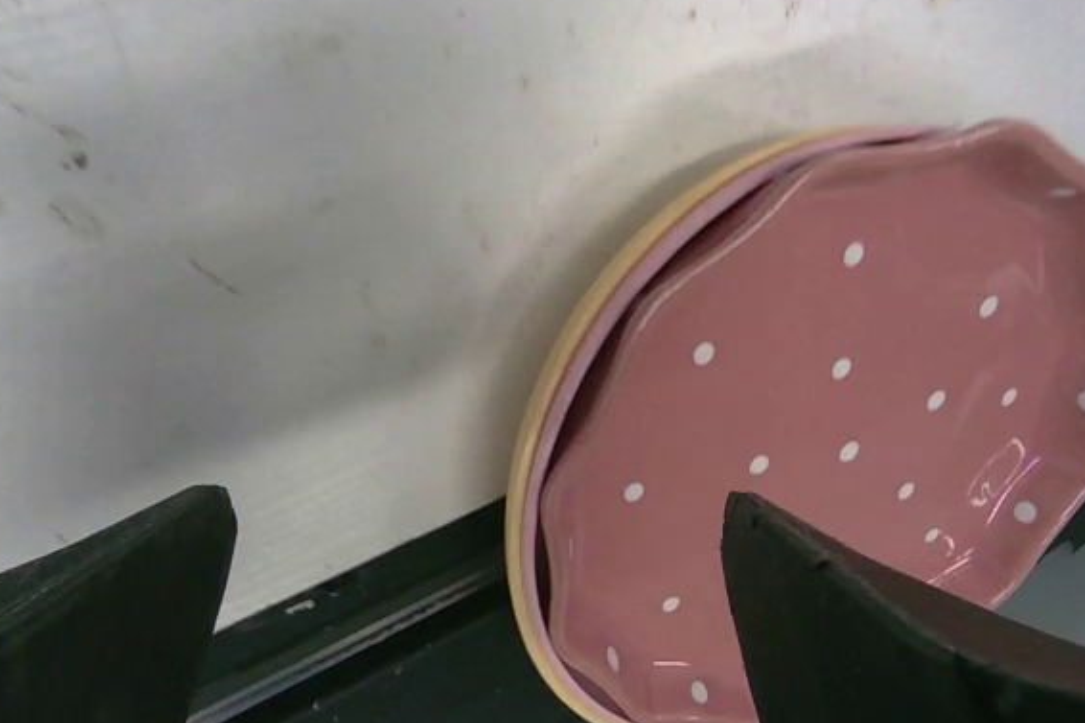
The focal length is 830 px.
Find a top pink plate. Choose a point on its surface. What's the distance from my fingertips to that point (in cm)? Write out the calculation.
Where the fingertips would meet: at (475, 505), depth ≈ 14.9 cm
Top pink plate: at (877, 363), depth ≈ 23.3 cm
Forward = object depth − fingertip depth = 23.3 − 14.9 = 8.4 cm
Right of the fingertips ≈ 11.1 cm
Down from the fingertips ≈ -3.0 cm
Distance = √(forward² + right² + down²) = √(8.4² + 11.1² + (-3.0)²) = 14.2 cm
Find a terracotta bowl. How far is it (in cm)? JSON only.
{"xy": [769, 162], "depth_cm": 19.8}
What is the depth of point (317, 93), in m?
0.181
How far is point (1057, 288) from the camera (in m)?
0.239
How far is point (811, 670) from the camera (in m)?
0.105
